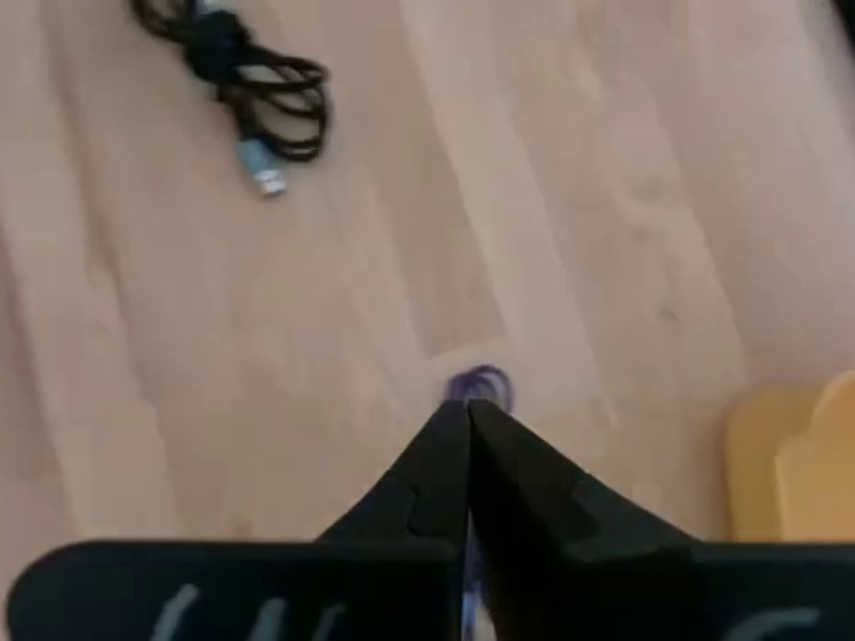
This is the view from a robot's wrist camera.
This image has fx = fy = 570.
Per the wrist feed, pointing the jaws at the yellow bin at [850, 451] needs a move down.
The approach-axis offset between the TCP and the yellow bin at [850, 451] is 19 centimeters.
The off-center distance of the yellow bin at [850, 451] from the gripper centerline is 26 centimeters right.
